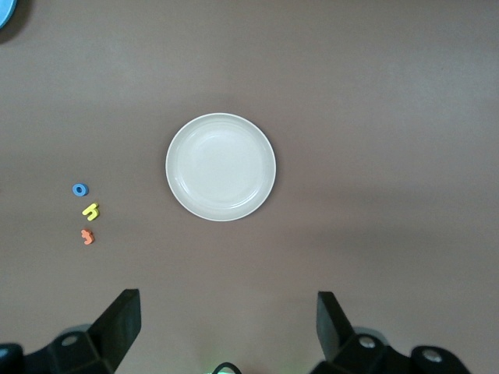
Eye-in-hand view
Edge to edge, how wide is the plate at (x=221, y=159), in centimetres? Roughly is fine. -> 20 cm
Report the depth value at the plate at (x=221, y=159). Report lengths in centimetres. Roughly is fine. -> 56 cm
